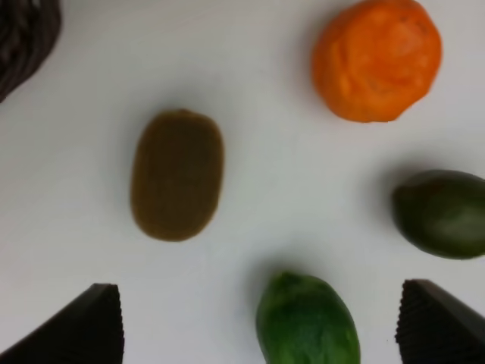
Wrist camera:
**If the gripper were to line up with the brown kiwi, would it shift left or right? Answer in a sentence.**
To center on the brown kiwi, the arm must translate left.

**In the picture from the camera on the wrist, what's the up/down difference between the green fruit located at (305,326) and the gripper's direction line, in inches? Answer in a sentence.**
In the end effector frame, the vertical misalignment between the approach axis and the green fruit located at (305,326) is 3.7 in down.

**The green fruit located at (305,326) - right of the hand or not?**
yes

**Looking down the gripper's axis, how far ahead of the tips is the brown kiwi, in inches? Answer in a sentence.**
The fingertips would draw even with the brown kiwi after a forward move of 4.5 in.

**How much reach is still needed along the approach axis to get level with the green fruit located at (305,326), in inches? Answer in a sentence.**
Moving straight along its axis, the tool tip reaches the level of the green fruit located at (305,326) after 3.9 in.

